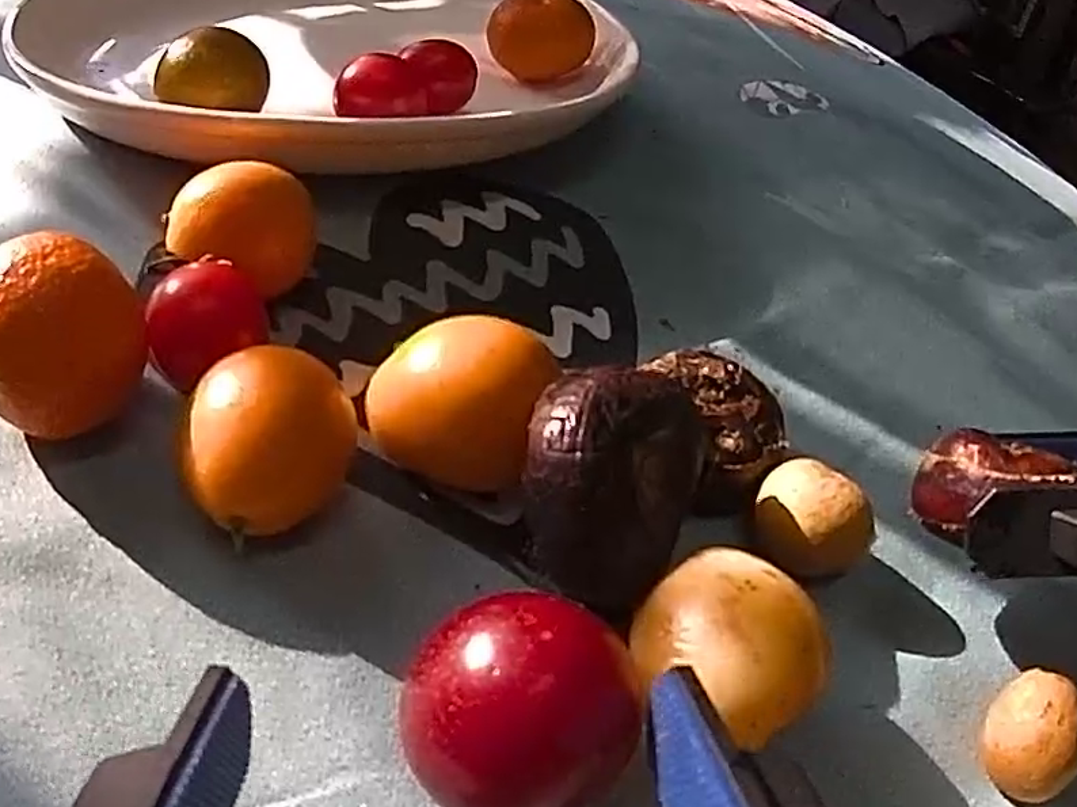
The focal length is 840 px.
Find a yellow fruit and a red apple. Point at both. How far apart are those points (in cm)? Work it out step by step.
Yellow fruit: at (733, 644), depth ~ 12.8 cm
Red apple: at (522, 712), depth ~ 11.7 cm
Difference across the image ~ 3.6 cm
Depth difference = 12.8 - 11.7 = 1.1 cm
Total distance = sqrt(difference across the image**2 + depth difference**2) = sqrt(3.6**2 + 1.1**2) = 3.8 cm
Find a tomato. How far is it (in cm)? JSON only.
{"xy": [204, 319], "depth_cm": 18.1}
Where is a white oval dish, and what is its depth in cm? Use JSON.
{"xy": [122, 109], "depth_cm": 21.5}
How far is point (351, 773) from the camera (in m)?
0.138
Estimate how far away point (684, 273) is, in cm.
25.7
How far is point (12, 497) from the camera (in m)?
0.163
